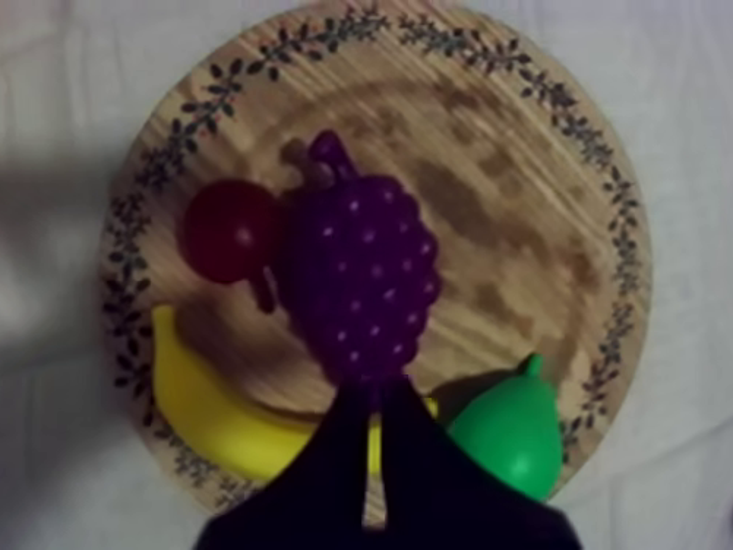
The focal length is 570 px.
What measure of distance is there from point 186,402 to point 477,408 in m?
0.14

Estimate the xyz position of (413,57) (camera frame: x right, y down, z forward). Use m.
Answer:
(0.026, -0.120, 0.297)

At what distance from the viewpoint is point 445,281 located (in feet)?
1.03

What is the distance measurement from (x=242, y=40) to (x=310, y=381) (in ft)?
0.61

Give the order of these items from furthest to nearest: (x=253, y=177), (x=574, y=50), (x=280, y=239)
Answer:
1. (x=574, y=50)
2. (x=253, y=177)
3. (x=280, y=239)

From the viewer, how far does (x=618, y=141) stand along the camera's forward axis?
12.75 inches

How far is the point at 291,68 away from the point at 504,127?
0.409 feet

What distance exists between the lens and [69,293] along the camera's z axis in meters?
0.27

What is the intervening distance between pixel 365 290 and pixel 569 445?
0.18 metres

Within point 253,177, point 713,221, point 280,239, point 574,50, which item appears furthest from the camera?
point 713,221

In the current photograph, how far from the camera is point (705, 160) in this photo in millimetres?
356

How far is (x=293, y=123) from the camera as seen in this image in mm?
289

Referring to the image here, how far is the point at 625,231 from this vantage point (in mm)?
330

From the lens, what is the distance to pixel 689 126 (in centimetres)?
35.2

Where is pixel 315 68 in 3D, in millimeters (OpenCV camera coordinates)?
(-27, -110, 286)

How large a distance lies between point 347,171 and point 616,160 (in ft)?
0.59

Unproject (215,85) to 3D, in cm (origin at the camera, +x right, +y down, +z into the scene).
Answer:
(-7.8, -9.8, 27.4)

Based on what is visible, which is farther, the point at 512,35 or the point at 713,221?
the point at 713,221

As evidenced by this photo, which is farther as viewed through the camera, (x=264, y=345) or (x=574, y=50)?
(x=574, y=50)

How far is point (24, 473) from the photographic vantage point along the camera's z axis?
0.27 m

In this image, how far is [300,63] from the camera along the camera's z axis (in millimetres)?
284

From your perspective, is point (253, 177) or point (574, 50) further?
point (574, 50)

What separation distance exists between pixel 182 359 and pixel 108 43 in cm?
17.6
